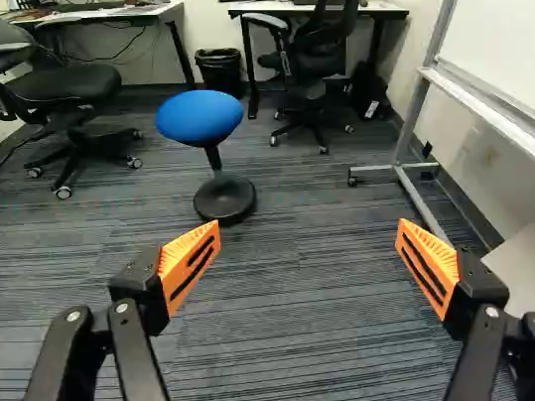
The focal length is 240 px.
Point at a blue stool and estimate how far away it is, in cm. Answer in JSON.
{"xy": [198, 118], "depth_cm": 82.8}
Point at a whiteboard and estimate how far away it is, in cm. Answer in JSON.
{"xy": [528, 33], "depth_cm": 59.7}
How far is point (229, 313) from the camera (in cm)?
88.9
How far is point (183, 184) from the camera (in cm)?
140.3
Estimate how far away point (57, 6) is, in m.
1.66
